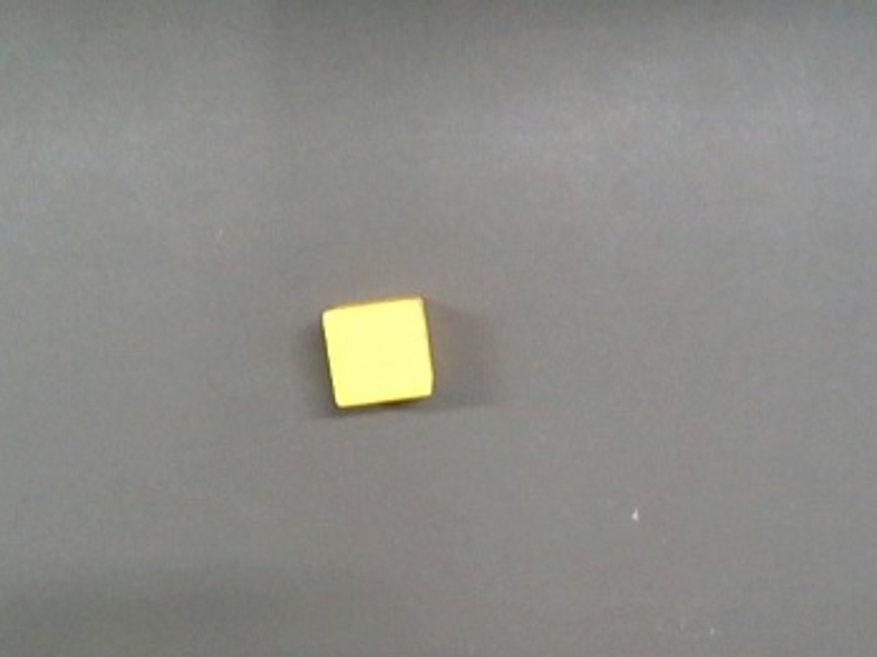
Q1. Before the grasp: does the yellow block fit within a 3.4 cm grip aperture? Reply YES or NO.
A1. NO

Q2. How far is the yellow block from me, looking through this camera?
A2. 50.8 cm

